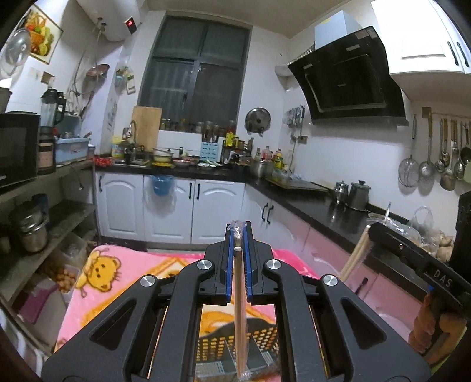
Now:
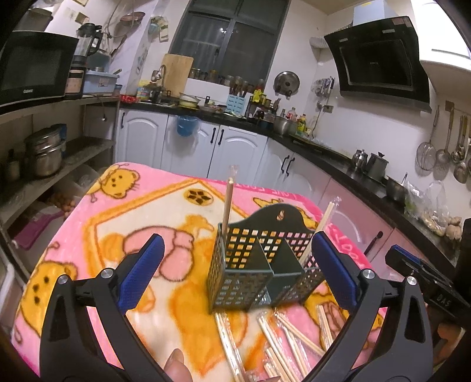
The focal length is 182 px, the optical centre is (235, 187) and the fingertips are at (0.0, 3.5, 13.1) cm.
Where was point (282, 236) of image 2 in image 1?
[249, 334]
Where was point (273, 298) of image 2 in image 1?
[253, 372]
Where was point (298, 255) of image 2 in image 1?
[266, 347]
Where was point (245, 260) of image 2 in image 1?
[218, 360]
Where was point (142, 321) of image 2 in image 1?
out of view
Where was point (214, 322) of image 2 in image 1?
out of view
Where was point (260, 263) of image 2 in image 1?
[228, 365]
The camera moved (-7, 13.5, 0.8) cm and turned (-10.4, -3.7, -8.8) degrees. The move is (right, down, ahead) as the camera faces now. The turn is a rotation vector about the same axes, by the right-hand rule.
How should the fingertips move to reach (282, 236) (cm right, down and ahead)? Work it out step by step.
In image 1: (249, 334)
Lens distortion: too large to triangulate
Depth by eye ≈ 27.5 cm
Right of the camera ≈ 7.4 cm
Down from the camera ≈ 7.8 cm
Offset = (right, down, depth) - fingertips = (7.4, 7.8, 27.5) - (0.0, 3.5, 13.1) = (7.4, 4.3, 14.4) cm
Is that point where the fingertips would close? no
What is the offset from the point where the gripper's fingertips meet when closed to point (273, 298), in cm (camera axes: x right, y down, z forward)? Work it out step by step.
In image 1: (253, 372)
Lens distortion: too large to triangulate
Depth by eye ≈ 24.3 cm
Right of the camera ≈ 6.0 cm
Down from the camera ≈ 17.7 cm
Offset = (right, down, depth) - fingertips = (6.0, 17.7, 24.3) - (0.0, 3.5, 13.1) = (6.0, 14.2, 11.2) cm
Is that point where the fingertips would close? no
